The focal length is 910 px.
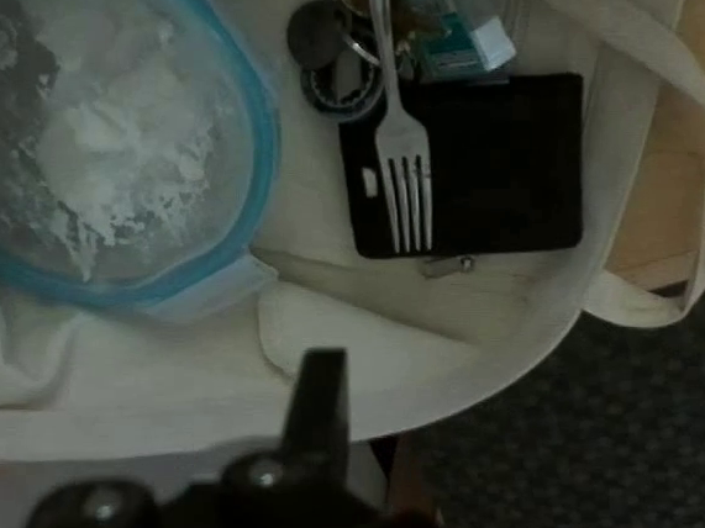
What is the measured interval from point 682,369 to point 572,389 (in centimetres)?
10.1

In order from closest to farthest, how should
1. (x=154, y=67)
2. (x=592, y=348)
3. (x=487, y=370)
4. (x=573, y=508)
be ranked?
(x=154, y=67), (x=487, y=370), (x=592, y=348), (x=573, y=508)

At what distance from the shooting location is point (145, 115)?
383mm

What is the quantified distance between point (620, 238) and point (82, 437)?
279mm

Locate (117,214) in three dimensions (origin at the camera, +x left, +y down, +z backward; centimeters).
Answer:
(10.2, -2.2, -40.6)

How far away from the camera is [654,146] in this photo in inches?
17.17

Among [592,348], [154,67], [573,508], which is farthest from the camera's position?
[573,508]

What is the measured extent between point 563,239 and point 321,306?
4.99 inches

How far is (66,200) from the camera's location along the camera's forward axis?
405mm

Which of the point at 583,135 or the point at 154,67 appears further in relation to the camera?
the point at 583,135

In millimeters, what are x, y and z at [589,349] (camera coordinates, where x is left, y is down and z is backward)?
(-216, 78, -810)

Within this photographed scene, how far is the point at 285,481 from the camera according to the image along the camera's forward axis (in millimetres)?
114

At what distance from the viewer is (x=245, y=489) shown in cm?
11.2

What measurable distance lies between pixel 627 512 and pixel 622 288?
508mm

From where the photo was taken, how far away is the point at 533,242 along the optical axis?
17.26 inches

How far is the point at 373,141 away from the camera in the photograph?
0.426 meters

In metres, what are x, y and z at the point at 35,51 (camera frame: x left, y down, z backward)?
(0.126, -0.085, -0.375)

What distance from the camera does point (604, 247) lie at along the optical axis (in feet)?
1.470

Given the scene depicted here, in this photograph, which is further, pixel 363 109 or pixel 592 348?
pixel 592 348

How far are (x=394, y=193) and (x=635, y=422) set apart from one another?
510 millimetres

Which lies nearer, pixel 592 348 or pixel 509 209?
pixel 509 209

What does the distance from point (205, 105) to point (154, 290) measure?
0.301 feet

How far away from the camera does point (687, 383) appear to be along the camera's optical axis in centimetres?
81.2
